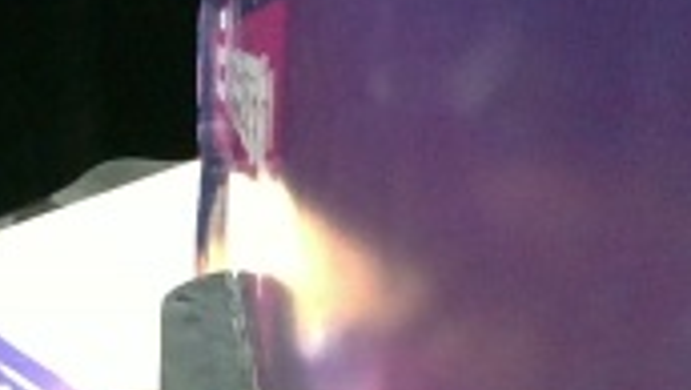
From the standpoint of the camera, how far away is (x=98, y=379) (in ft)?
1.391

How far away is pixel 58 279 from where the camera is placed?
0.514 meters

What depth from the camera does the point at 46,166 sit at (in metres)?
1.663

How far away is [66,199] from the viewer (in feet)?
5.853
